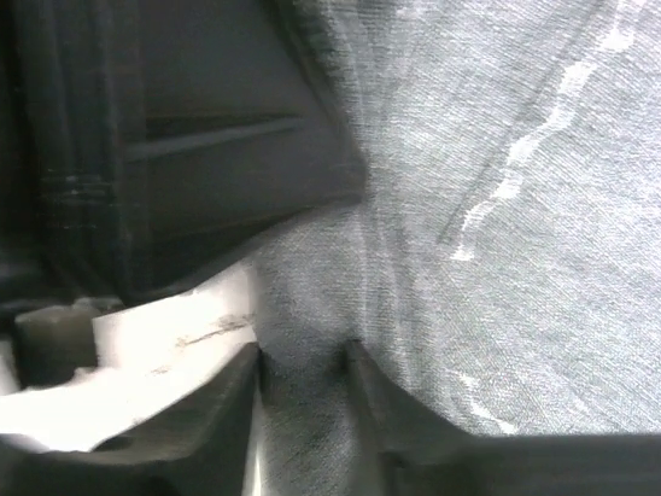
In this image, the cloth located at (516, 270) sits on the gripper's right.
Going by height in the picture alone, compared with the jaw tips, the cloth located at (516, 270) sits higher.
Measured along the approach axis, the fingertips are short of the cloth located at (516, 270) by 19 millimeters.
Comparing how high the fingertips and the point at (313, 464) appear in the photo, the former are higher.
